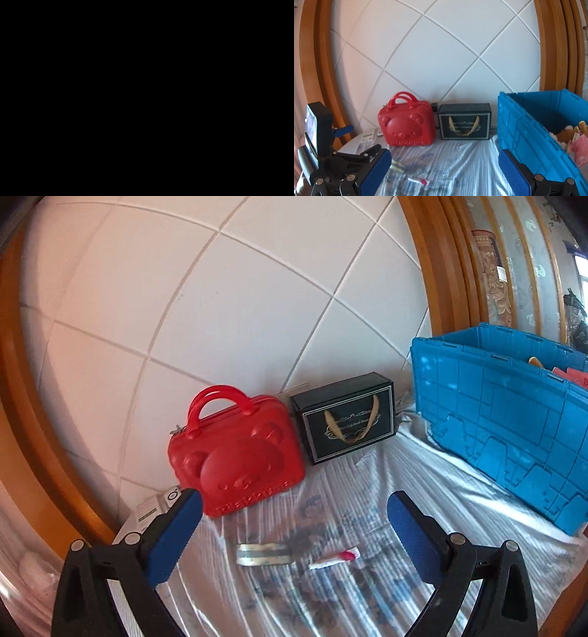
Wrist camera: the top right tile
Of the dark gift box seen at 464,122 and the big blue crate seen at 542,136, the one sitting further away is the dark gift box.
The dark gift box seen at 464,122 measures 26.9 centimeters across.
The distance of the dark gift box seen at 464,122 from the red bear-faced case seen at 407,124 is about 28.7 centimeters.
